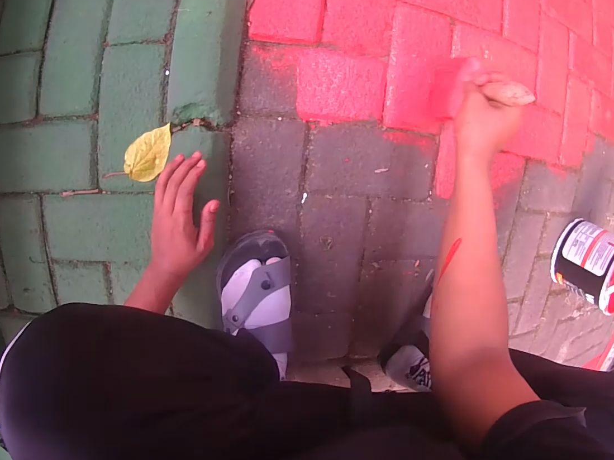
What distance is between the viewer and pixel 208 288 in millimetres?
499

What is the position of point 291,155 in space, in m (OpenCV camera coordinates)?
(-0.022, -0.105, 0.476)

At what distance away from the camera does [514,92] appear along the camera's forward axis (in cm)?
29.4

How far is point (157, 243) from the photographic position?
1.370ft

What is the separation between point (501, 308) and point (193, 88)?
0.453m

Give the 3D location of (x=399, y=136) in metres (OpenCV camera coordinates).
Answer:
(0.139, -0.142, 0.496)

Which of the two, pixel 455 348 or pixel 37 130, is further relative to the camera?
pixel 37 130

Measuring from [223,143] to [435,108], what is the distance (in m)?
0.324

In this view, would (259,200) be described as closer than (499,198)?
Yes

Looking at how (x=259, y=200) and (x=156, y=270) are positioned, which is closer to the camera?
(x=156, y=270)

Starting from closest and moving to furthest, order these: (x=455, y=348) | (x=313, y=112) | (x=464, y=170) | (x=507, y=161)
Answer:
(x=455, y=348) → (x=464, y=170) → (x=313, y=112) → (x=507, y=161)

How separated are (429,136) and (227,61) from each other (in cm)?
32.3

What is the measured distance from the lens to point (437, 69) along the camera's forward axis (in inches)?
18.53

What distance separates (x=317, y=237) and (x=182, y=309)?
0.789ft

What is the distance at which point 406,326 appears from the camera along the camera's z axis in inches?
24.89

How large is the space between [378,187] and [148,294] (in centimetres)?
36.4

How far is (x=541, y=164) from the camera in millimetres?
570

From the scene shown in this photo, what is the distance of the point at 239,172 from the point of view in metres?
0.471

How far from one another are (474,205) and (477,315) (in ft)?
0.392

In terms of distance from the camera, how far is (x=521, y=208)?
0.590m

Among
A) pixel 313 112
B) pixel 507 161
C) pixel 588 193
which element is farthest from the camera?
pixel 588 193

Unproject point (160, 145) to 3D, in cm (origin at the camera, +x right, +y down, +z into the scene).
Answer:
(-19.9, -11.2, 42.3)

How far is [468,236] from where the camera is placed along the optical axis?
34.1 cm
